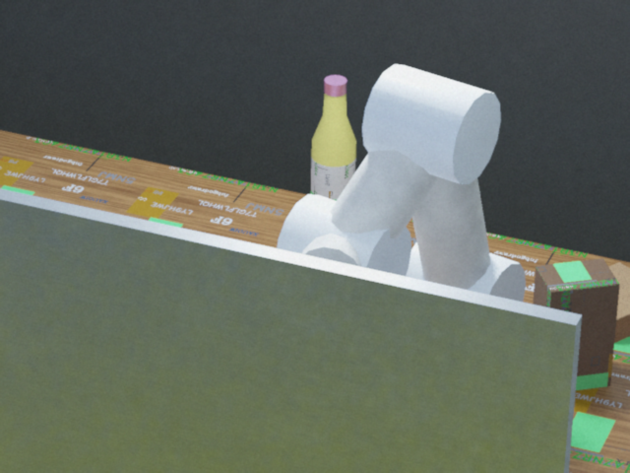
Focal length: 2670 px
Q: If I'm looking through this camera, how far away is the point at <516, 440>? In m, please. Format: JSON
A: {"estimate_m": 2.71}
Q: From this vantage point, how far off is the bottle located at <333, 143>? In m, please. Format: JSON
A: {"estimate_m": 3.59}
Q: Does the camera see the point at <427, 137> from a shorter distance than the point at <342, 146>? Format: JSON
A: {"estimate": true}
